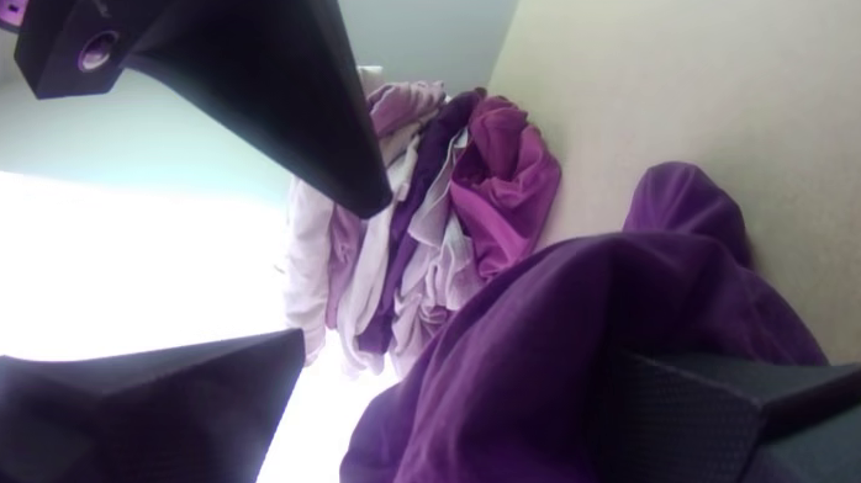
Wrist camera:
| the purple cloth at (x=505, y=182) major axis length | 124 mm |
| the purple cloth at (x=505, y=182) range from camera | 295 mm |
